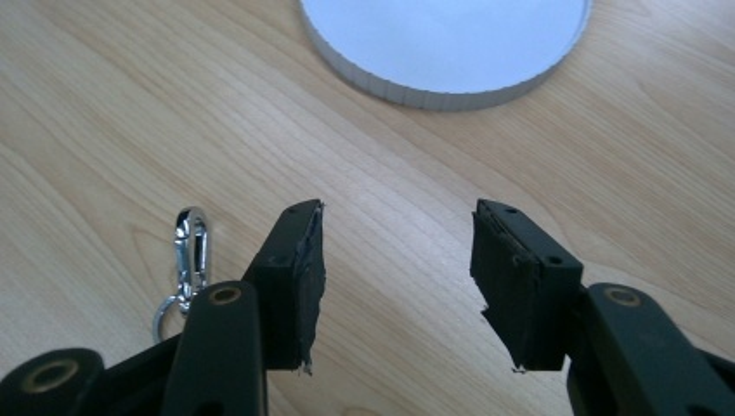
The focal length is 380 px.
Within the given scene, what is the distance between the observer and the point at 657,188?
0.624ft

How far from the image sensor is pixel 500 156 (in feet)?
0.638

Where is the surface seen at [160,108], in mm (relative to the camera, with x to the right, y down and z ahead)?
(-111, -53, 201)

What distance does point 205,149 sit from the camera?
0.634 feet

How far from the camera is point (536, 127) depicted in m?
0.200

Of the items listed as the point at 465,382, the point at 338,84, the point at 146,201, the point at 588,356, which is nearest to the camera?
the point at 588,356

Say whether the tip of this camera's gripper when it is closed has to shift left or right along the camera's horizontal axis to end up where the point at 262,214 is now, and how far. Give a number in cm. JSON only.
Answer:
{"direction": "left", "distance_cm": 5.9}

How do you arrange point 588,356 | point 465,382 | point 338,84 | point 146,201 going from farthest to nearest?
point 338,84, point 146,201, point 465,382, point 588,356

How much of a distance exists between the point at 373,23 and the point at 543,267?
6.98 inches

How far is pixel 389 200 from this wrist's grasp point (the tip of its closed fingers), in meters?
0.074

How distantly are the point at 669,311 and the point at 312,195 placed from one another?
0.175m

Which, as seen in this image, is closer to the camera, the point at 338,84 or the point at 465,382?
the point at 465,382

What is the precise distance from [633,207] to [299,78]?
0.186m

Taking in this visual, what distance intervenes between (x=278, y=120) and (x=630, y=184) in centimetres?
18.5

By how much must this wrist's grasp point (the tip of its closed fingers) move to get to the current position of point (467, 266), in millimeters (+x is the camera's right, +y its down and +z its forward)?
(38, 21, 64)

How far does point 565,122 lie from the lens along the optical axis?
202 mm

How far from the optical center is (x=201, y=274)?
0.167m

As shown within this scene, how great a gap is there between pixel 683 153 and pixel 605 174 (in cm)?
4.6

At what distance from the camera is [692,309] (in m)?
0.172

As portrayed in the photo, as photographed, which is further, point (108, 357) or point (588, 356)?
point (108, 357)

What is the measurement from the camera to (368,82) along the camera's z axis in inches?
7.81

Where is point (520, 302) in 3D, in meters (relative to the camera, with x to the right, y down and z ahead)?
(0.031, 0.019, 0.075)

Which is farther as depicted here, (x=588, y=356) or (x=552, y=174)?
(x=552, y=174)

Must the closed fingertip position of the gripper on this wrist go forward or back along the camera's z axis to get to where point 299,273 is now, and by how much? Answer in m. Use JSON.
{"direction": "back", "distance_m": 0.039}

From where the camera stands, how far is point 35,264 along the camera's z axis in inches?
6.85

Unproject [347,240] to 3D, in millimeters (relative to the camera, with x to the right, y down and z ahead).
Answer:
(-9, 15, 179)

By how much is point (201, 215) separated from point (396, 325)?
0.332 feet
